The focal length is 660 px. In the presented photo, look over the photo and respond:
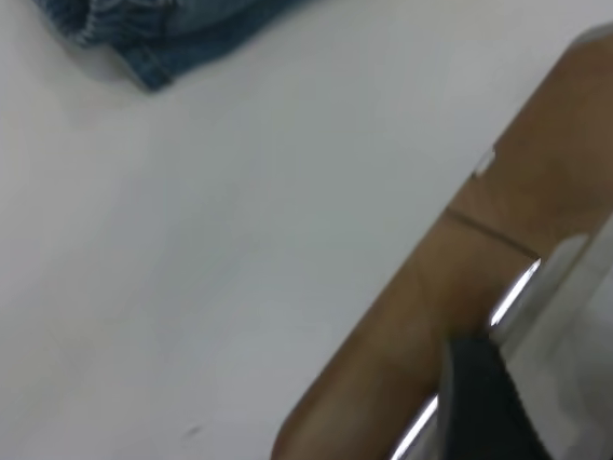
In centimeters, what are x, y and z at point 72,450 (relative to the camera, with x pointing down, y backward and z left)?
(11.9, -36.3, 12.6)

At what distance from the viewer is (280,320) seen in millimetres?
387

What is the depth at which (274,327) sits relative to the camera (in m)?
0.385

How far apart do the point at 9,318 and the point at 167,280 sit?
8.9 cm

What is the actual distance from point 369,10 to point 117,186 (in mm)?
202

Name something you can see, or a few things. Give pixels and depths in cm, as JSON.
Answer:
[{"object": "pants", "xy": [164, 12], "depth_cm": 38.5}]

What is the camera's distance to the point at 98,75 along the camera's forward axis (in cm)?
41.7

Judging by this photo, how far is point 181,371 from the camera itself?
0.376m

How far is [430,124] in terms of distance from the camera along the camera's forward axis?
426 millimetres

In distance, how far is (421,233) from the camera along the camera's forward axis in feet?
1.336

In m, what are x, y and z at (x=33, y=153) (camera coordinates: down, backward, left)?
(-0.046, -0.403, 0.163)

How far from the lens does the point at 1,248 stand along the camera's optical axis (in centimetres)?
38.8

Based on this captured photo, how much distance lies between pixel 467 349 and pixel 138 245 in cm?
30.7

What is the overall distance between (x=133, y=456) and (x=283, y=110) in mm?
221

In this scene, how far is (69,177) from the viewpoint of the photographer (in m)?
0.401
